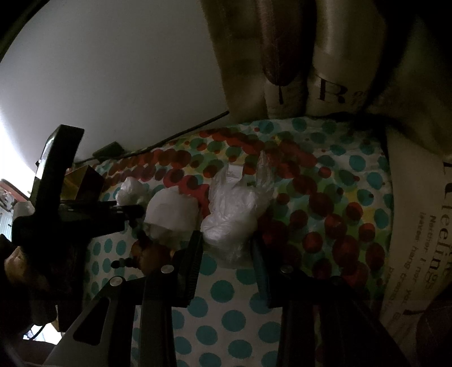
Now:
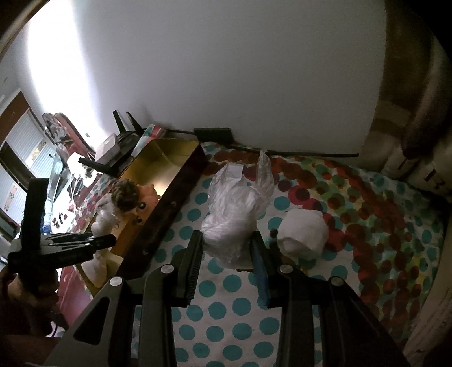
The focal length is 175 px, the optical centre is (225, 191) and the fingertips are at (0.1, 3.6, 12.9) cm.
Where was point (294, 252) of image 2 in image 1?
[163, 237]
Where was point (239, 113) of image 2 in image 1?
[115, 124]
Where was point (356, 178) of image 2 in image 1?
[236, 135]
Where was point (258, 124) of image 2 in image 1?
[131, 127]
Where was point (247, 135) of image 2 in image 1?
[130, 141]
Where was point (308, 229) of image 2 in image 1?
[161, 209]
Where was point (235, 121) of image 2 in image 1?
[116, 133]
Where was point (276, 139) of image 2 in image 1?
[152, 133]
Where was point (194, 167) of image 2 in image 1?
[93, 189]
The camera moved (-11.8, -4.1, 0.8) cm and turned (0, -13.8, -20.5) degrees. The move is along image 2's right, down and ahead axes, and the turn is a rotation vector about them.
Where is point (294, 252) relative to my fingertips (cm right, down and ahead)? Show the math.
In image 1: (163, 237)
Lens distortion: too large to triangulate
Estimated depth ≈ 17.9 cm
Right of the camera ≈ 7.8 cm
Down from the camera ≈ 6.9 cm
Offset = (right, down, depth) − fingertips = (7.8, 6.9, 17.9) − (0.1, 3.6, 12.9) = (7.7, 3.3, 5.0) cm
If I closed now, would that point be between the fingertips? no
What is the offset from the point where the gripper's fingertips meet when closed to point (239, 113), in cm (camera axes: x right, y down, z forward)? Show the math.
In image 1: (115, 124)
Lens distortion: too large to triangulate
Estimated depth ≈ 30.9 cm
Right of the camera ≈ 2.7 cm
Down from the camera ≈ -14.9 cm
Offset = (right, down, depth) − fingertips = (2.7, -14.9, 30.9) − (0.1, 3.6, 12.9) = (2.6, -18.5, 18.0) cm
If I closed now, would that point be between the fingertips? no
